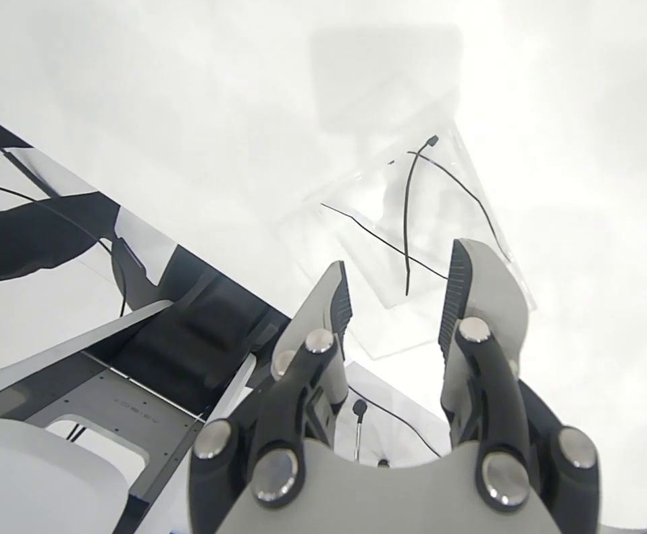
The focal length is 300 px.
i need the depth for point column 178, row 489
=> Along the camera's viewing axis, point column 178, row 489 is 387 mm out.
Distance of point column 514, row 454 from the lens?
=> Seen from the camera, point column 514, row 454 lies at a depth of 53 mm.
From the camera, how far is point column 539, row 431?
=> The depth of point column 539, row 431 is 58 mm.
